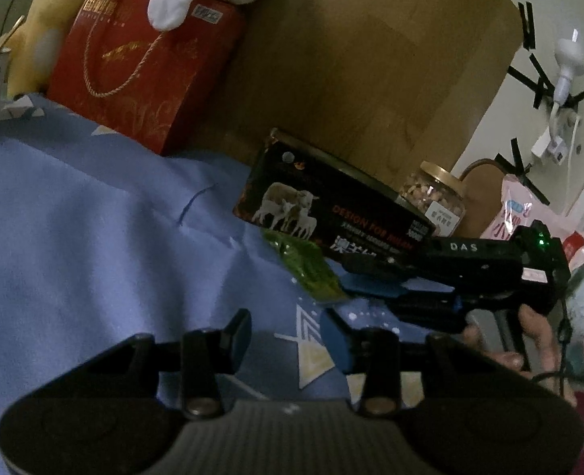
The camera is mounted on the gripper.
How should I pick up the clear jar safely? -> Grip its body, not the lid
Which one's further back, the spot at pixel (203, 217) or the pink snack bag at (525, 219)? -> The pink snack bag at (525, 219).
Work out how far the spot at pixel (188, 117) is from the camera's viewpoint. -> ~34.1 cm.
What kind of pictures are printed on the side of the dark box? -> Pale four-legged animals
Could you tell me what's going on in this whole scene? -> A table covered with a blue cloth holds a dark printed box, a small green packet, a lidded jar and some bags. A person's hand is holding a black device on the right, and black gripper parts fill the bottom of the view. A big brown box stands behind everything.
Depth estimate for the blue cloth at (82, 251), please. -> ~14.4 cm.
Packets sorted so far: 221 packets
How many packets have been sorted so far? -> So far, 221 packets have been sorted.
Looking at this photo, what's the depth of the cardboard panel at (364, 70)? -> ~38.8 cm.
